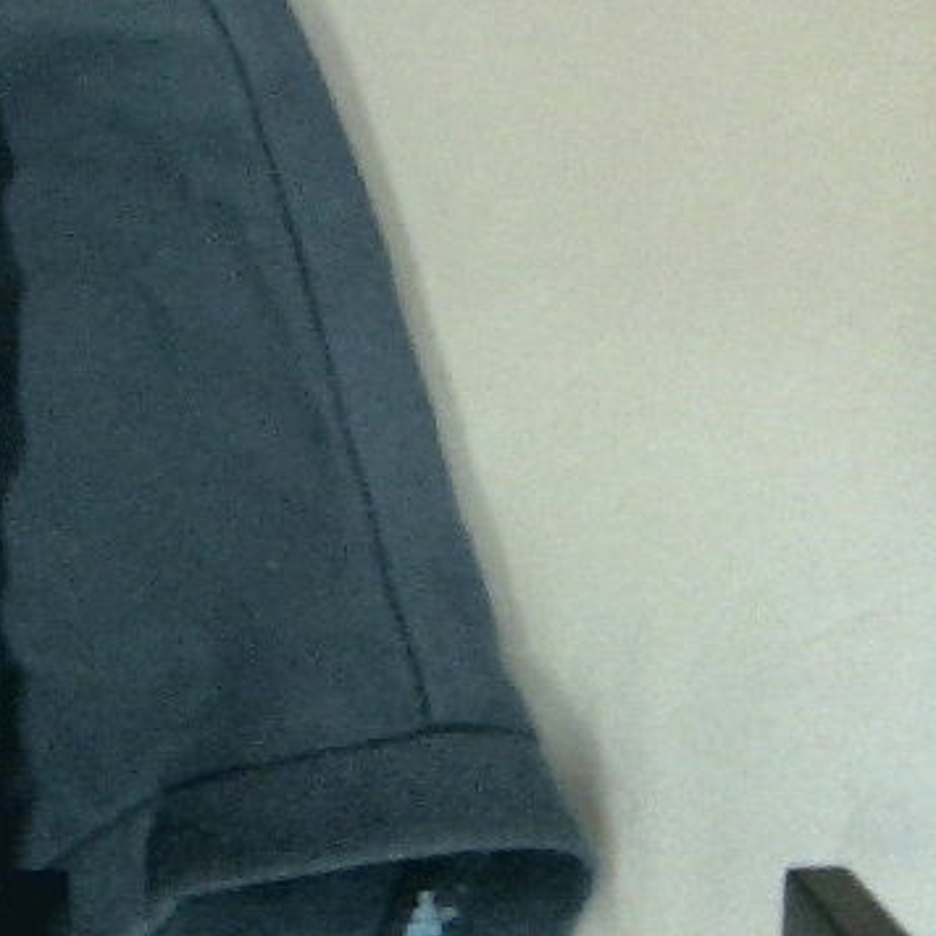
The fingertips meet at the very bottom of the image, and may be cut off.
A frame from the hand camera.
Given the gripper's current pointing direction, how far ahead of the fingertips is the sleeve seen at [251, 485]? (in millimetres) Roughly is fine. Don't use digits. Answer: Sixty-five millimetres.
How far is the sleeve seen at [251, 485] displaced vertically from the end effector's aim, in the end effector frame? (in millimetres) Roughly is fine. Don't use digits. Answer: Forty-eight millimetres up.
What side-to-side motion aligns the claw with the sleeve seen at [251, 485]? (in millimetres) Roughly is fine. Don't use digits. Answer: Twenty-seven millimetres to the left.
